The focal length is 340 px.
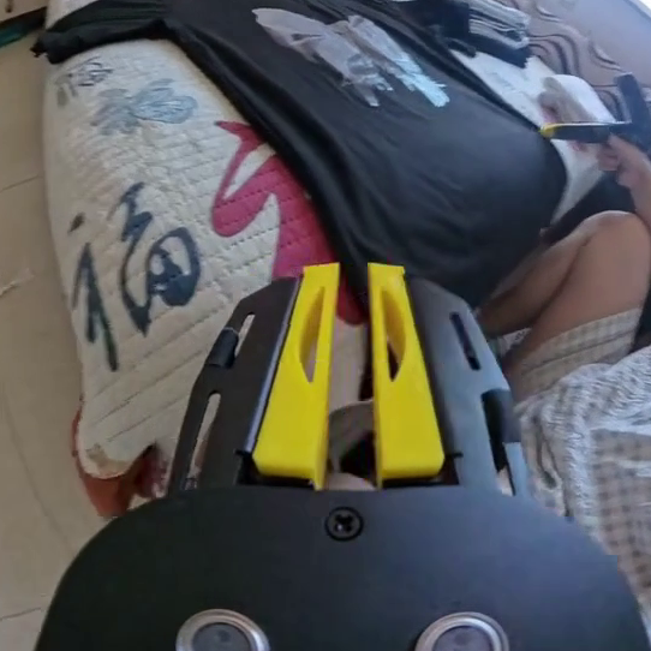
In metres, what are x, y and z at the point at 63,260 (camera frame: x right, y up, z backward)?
(-0.190, 0.037, -0.199)

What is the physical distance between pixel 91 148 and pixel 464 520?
30.1 cm

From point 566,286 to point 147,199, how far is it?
2.109 feet

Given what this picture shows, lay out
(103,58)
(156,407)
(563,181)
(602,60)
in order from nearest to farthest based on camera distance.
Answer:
1. (156,407)
2. (103,58)
3. (563,181)
4. (602,60)

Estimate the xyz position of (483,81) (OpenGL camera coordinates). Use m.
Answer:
(0.288, 0.436, -0.460)

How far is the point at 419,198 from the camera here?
0.274 meters

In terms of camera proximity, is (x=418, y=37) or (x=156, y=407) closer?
(x=156, y=407)

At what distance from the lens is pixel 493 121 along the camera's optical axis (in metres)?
0.408

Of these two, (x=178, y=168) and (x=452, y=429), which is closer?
(x=452, y=429)

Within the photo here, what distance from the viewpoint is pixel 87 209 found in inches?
7.43

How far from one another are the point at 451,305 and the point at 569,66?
5.416 feet

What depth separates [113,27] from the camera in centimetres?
24.3

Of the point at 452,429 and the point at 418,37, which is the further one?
the point at 418,37

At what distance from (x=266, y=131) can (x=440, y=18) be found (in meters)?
0.660

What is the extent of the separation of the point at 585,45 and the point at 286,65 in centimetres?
151.0

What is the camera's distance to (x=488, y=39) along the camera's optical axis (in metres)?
0.571

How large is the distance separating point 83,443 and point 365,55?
0.556 meters

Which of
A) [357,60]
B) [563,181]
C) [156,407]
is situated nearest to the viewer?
[156,407]

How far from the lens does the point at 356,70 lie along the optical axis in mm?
349

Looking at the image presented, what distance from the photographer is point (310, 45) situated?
348 mm

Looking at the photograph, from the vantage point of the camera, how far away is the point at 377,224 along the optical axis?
0.238 m

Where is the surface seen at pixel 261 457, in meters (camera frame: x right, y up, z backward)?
(-0.014, -0.028, -0.069)

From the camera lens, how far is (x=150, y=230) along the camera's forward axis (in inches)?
7.11
